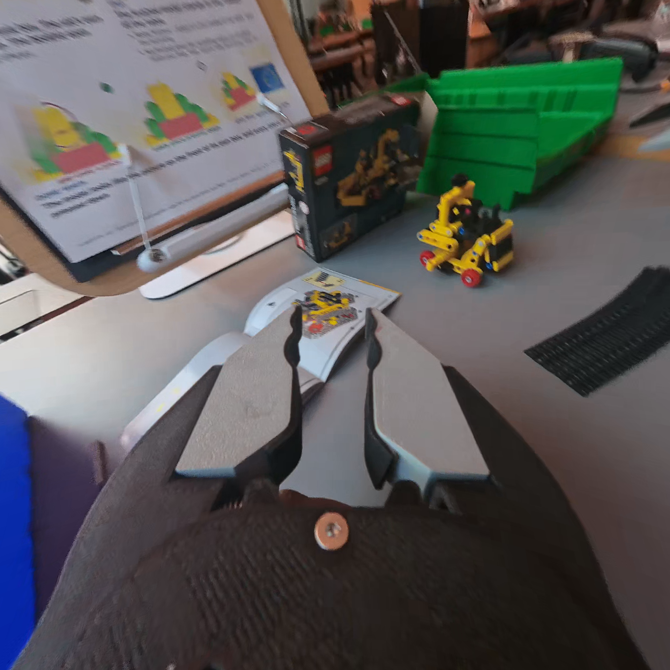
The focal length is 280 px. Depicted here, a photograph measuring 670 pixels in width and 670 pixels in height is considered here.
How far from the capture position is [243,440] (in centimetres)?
7.0

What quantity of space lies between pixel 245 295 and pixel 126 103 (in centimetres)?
18.3

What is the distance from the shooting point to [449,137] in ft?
1.085

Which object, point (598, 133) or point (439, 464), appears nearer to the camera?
point (439, 464)

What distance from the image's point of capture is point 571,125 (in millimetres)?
387

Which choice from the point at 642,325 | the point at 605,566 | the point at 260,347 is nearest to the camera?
the point at 260,347

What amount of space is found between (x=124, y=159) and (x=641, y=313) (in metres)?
0.426

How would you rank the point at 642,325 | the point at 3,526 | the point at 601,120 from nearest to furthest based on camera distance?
the point at 3,526 → the point at 642,325 → the point at 601,120

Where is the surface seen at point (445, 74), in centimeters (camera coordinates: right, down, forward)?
(18.4, -43.4, 46.9)

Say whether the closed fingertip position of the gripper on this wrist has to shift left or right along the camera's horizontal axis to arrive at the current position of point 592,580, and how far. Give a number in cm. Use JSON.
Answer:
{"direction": "right", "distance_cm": 4.3}

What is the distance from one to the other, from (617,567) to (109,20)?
477 mm

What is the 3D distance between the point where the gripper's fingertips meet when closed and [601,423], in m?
0.170

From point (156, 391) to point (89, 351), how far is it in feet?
0.378

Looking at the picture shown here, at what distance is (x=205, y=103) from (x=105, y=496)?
33.6 cm

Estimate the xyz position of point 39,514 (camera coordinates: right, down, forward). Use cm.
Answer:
(-18.7, 11.4, 17.8)

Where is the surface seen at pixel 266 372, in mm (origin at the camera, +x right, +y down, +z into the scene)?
(-22, 12, 91)

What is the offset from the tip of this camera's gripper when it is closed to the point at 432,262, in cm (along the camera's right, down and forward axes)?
(9.1, -5.2, 11.0)

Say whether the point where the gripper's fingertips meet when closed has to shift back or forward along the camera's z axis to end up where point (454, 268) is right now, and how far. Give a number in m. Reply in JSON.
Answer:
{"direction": "forward", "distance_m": 0.117}

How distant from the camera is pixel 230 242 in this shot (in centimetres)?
38.2

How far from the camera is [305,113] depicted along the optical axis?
32.1 cm

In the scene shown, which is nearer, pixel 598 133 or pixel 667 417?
pixel 667 417

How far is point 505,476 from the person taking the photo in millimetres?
62

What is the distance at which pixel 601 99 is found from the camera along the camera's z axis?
1.170 feet

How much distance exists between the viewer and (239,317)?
0.284 meters

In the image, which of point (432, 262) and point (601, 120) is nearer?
point (432, 262)

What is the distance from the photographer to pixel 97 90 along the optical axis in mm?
224

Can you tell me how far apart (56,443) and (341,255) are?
305 millimetres
